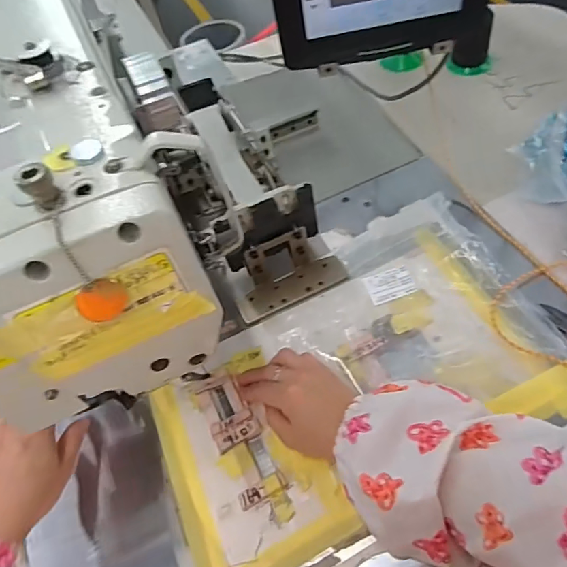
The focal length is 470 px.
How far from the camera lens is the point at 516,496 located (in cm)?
28.8

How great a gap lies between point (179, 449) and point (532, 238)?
1.467 feet

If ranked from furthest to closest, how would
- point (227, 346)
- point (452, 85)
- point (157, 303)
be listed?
point (452, 85) > point (227, 346) > point (157, 303)

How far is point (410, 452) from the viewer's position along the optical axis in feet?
1.10

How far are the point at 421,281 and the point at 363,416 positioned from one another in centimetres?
19.7

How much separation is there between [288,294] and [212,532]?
23.9 cm

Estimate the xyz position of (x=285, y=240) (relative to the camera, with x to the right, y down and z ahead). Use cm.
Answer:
(0.3, -4.4, 49.0)

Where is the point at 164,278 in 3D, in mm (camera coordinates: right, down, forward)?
(-68, -2, 277)

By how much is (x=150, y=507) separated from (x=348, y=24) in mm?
483

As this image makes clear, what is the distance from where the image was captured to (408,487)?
31.4cm

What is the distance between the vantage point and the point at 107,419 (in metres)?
0.46

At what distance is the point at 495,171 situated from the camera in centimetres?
57.1

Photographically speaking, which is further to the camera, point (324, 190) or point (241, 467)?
point (324, 190)

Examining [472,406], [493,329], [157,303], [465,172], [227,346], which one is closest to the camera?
[157,303]

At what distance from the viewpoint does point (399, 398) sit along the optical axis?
36.5cm

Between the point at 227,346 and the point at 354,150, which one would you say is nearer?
the point at 227,346

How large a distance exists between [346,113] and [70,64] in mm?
405

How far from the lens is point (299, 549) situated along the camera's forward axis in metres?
0.37

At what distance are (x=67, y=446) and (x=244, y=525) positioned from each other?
0.541ft

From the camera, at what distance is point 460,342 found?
44.5 centimetres

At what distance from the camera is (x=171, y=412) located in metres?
0.46

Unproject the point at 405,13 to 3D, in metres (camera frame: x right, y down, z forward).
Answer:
(0.121, -0.264, 0.457)

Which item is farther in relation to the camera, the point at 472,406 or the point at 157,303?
the point at 472,406
